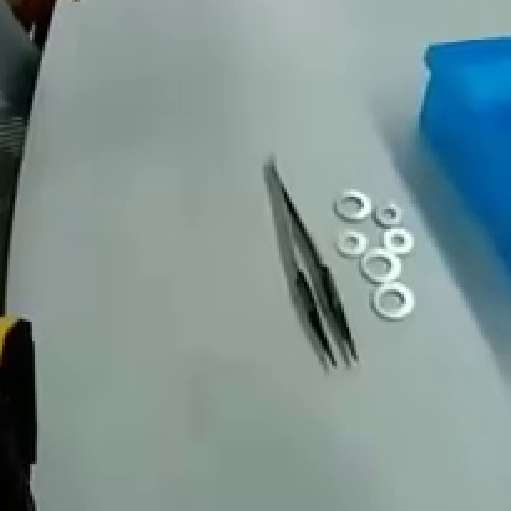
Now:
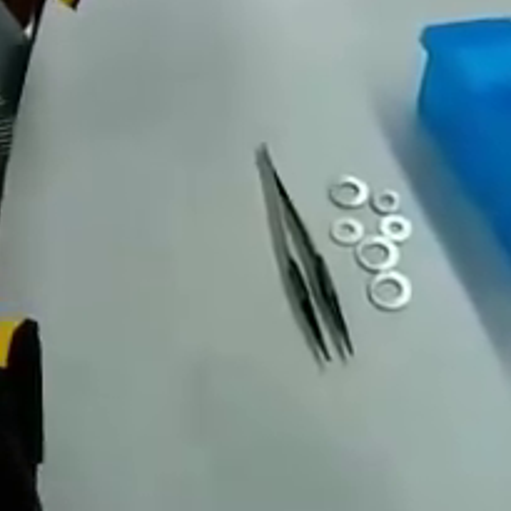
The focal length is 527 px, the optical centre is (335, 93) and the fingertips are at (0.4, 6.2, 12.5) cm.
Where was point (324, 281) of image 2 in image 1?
[330, 291]
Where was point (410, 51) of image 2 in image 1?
[413, 68]
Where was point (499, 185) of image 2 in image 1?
[499, 201]
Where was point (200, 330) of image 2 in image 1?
[210, 337]
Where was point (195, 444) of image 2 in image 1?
[197, 445]
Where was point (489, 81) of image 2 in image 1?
[491, 98]
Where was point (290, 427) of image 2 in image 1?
[297, 430]
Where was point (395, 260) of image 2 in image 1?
[397, 272]
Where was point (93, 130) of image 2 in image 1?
[97, 141]
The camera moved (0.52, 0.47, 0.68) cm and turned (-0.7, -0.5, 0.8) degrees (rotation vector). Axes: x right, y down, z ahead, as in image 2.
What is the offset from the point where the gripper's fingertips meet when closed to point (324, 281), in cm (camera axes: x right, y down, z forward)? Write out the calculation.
Match in image 1: (330, 291)
Lens distortion: too large to triangulate
Depth ≈ 22.1 cm
Right of the camera ≈ -0.5 cm
Down from the camera ≈ 8.2 cm
From the fingertips = (right, down, depth) - fingertips = (-0.5, 8.2, 22.1) - (0.4, 6.2, 12.5) = (-0.9, 2.0, 9.6) cm
Between the fingers? no
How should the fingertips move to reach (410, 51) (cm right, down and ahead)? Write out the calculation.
Match in image 1: (413, 68)
Lens distortion: small
Corrected for the turn = (413, 68) rotated by (0.7, 0.5, -0.8) degrees = (417, 60)
Disparity in y = 60 - 51 = 9 px, too small to triangulate
Depth ≈ 36.5 cm
Right of the camera = (x - centre x) × depth / focal length = (410 - 335) × 36.5 / 527 = 5.2 cm
Down from the camera = (y - centre y) × depth / focal length = (51 - 93) × 36.5 / 527 = -2.9 cm
From the fingertips = (right, down, depth) - fingertips = (5.2, -2.9, 36.5) - (0.4, 6.2, 12.5) = (4.8, -9.1, 24.0) cm
Between the fingers? no
